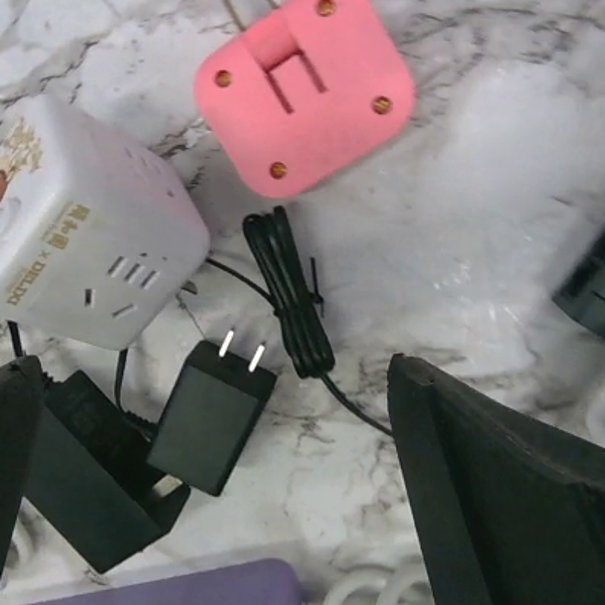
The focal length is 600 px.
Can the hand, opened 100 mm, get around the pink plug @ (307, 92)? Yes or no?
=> Yes.
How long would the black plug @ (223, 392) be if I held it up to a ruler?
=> Roughly 54 mm at its longest.
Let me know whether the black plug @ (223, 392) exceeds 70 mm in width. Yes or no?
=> No.
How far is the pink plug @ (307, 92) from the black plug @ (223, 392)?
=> They're about 110 mm apart.
